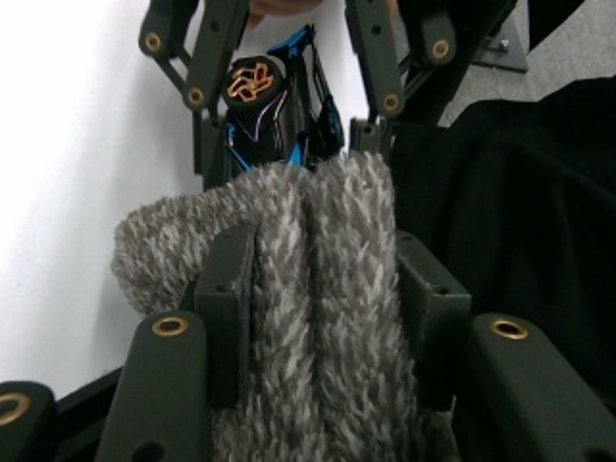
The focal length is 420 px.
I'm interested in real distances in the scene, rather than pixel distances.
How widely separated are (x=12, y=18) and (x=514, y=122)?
1.236 ft

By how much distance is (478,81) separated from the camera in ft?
4.138

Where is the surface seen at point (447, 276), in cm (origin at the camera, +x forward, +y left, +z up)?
(7.9, -2.5, -0.8)

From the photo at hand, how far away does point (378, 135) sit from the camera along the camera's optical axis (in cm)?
14.9

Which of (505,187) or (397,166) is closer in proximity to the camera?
(505,187)

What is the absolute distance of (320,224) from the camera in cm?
8.5

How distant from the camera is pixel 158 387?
0.177 ft

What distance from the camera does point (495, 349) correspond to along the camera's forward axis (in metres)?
0.065

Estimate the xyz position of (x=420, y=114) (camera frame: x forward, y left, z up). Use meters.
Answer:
(0.531, -0.139, 0.145)

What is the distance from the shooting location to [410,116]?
538 mm

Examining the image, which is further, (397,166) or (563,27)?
(563,27)

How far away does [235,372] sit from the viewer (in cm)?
7.1

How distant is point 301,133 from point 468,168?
218 mm

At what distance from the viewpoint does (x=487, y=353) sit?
6.5 centimetres

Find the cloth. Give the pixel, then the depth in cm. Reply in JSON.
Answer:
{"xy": [156, 253], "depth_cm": 9.6}

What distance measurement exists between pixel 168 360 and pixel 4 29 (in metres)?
0.235

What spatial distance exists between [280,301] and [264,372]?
1.3 centimetres

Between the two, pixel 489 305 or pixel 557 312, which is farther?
pixel 489 305
